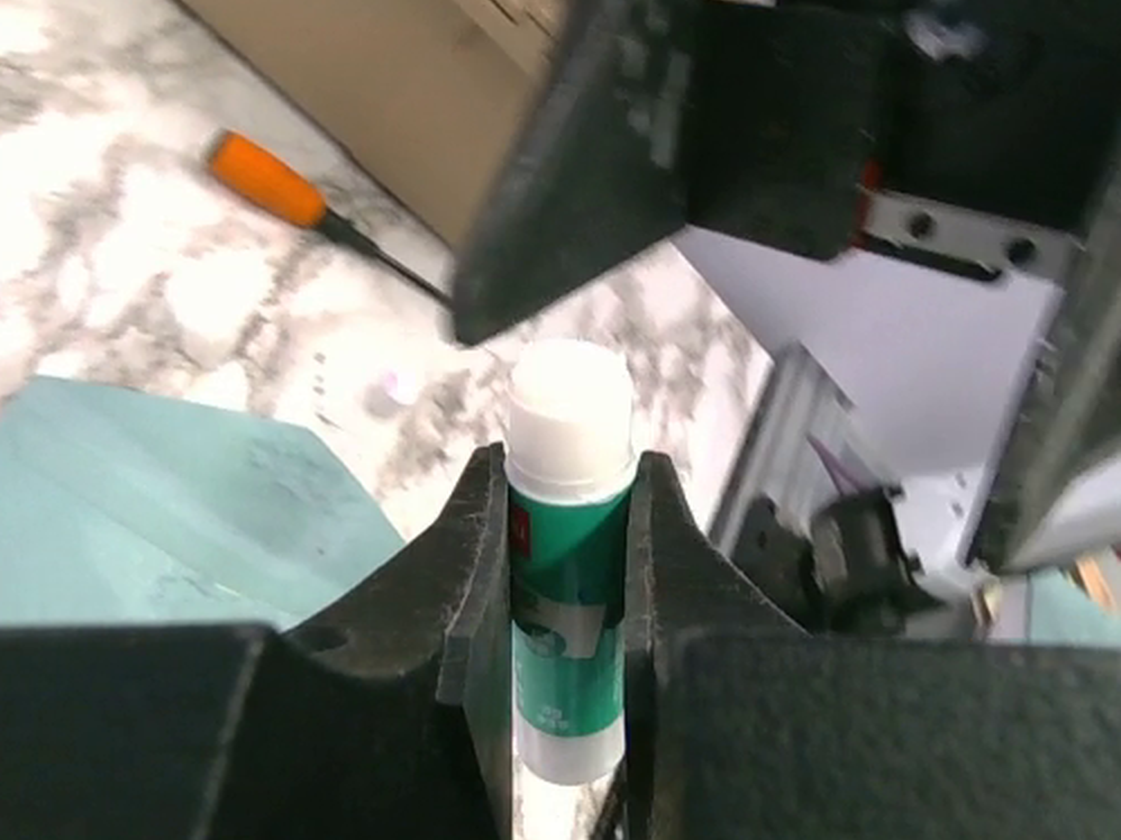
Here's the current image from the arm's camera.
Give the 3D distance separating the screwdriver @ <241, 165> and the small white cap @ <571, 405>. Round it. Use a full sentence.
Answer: The direct distance between the screwdriver @ <241, 165> and the small white cap @ <571, 405> works out to 42 cm.
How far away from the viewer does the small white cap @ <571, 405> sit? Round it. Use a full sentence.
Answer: In this image, the depth of the small white cap @ <571, 405> is roughly 12 cm.
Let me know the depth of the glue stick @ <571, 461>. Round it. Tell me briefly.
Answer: The depth of the glue stick @ <571, 461> is 12 cm.
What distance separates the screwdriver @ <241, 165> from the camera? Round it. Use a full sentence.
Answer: The screwdriver @ <241, 165> has a depth from the camera of 47 cm.
